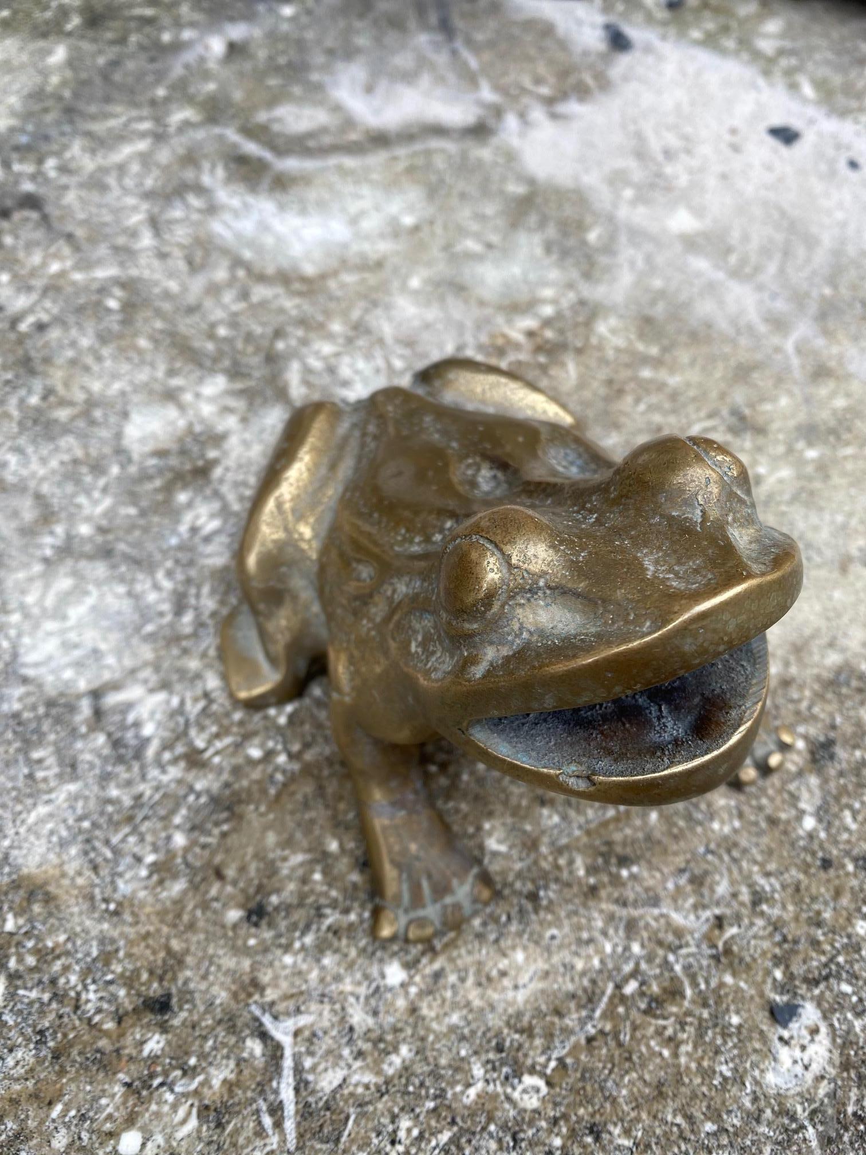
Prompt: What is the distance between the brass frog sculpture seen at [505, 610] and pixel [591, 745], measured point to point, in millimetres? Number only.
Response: 34

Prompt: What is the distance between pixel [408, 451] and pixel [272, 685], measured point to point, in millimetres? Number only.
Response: 77

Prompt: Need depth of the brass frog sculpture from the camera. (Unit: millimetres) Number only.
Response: 228

